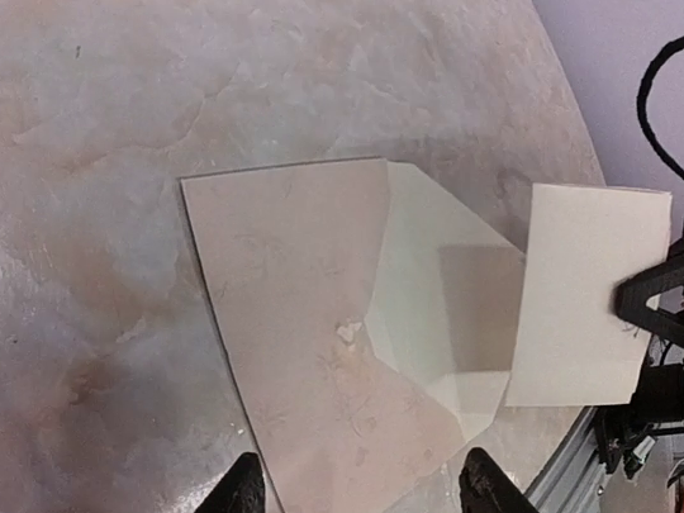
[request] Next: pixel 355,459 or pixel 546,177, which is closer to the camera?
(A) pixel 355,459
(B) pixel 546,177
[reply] A
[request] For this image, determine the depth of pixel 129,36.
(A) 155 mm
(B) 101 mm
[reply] A
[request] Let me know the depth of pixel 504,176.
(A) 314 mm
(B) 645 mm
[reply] A
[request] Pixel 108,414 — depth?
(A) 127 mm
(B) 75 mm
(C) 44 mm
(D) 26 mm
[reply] A
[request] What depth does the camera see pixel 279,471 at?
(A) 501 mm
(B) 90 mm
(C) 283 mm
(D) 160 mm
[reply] D
